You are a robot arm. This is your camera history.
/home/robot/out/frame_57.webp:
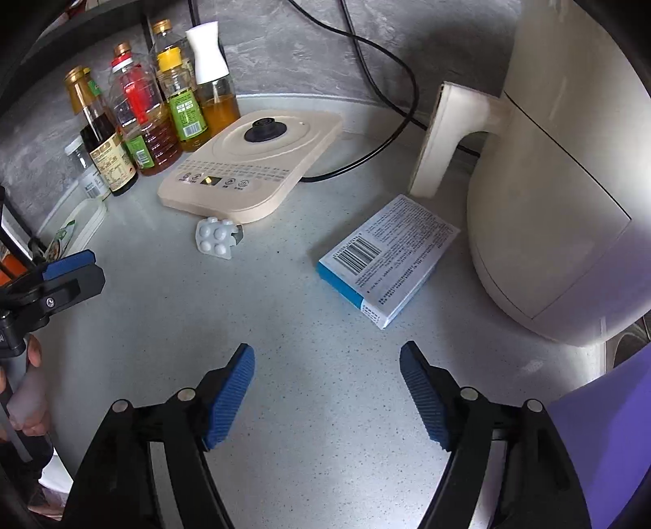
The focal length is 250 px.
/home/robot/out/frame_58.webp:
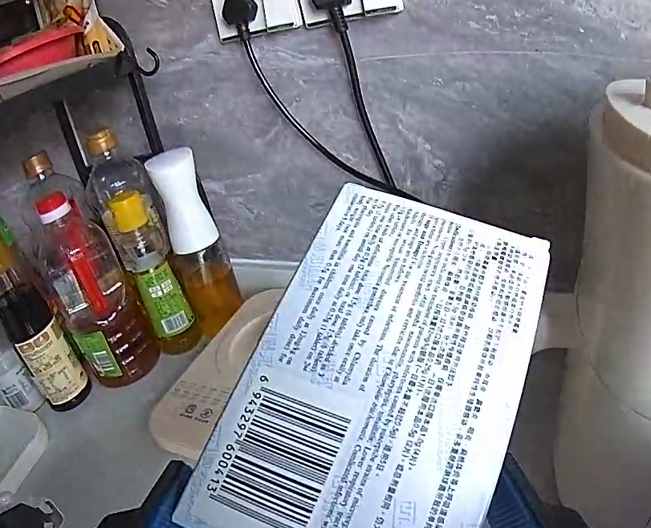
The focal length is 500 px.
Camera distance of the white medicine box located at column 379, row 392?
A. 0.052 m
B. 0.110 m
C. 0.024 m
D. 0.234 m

B

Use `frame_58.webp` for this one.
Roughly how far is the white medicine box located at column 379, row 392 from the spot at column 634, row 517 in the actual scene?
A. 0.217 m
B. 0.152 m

A

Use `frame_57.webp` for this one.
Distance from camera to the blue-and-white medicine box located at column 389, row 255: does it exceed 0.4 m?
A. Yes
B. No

B

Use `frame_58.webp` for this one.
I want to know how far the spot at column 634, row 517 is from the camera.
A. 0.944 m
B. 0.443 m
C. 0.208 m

C

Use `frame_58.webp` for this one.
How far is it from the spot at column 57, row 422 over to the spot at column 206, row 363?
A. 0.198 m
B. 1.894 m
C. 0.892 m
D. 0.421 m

A

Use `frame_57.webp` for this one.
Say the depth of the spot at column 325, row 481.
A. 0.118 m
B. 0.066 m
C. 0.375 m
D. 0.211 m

A

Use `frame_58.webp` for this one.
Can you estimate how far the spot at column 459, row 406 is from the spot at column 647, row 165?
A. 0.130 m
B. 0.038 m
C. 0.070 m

A

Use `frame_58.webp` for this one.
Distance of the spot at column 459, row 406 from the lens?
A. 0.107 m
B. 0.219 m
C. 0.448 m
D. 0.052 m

A

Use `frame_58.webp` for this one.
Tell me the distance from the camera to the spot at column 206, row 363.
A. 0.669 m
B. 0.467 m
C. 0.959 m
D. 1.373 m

B

